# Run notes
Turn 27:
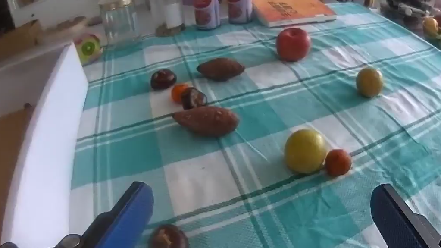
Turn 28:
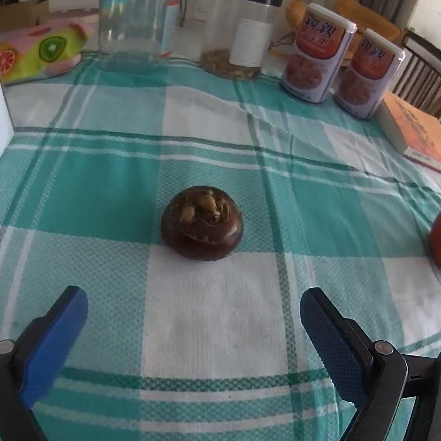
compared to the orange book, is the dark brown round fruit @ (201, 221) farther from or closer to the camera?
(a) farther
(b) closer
(b) closer
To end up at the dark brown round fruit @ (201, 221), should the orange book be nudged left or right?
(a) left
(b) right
(a) left
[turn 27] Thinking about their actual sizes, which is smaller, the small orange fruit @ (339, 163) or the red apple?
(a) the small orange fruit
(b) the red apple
(a) the small orange fruit
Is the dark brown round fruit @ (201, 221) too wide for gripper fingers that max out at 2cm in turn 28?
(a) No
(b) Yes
(b) Yes
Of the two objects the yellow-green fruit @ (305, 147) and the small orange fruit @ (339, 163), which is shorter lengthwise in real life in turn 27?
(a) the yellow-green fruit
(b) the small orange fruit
(b) the small orange fruit
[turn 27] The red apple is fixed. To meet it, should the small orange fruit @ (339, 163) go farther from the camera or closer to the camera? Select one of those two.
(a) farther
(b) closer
(a) farther
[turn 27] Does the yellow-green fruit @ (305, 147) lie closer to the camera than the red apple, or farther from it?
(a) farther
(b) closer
(b) closer
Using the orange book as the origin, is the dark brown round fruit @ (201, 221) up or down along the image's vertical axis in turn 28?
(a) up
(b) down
(b) down
